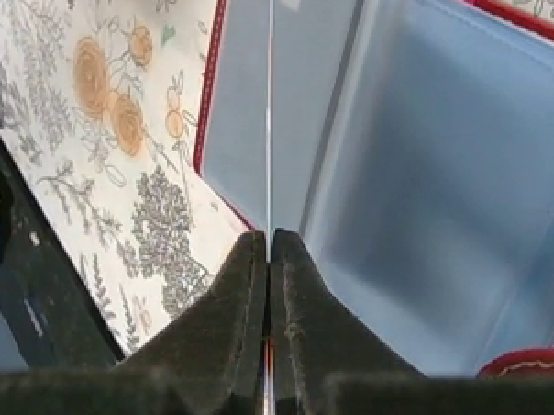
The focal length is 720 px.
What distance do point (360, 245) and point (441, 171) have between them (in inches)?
1.45

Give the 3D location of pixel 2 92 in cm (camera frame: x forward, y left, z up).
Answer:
(45.2, 17.4, 7.3)

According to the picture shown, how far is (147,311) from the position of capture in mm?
338

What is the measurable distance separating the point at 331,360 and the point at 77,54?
11.86 inches

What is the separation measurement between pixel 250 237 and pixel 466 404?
10.6 cm

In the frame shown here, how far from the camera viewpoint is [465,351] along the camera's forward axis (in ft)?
0.577

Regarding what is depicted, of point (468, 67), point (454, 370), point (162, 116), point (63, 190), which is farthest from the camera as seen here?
point (63, 190)

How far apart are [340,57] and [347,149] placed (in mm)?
25

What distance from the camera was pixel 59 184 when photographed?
0.400 m

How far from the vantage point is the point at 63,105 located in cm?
37.6

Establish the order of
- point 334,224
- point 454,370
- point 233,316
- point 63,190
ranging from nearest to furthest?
1. point 233,316
2. point 454,370
3. point 334,224
4. point 63,190

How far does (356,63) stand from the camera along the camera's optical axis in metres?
0.187

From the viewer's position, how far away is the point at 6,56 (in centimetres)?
43.7

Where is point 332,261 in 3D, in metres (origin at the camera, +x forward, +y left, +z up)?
(0.210, -0.016, -0.015)

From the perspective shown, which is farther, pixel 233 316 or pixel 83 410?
pixel 233 316

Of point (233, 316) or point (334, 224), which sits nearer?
point (233, 316)

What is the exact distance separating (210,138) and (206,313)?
0.512 ft

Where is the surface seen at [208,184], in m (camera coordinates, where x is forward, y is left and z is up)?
(0.256, 0.024, 0.008)

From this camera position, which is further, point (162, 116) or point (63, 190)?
point (63, 190)

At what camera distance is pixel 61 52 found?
36.6 cm

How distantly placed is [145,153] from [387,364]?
243 millimetres

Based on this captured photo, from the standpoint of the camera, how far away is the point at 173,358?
0.083m

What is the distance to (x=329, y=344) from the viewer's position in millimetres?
88
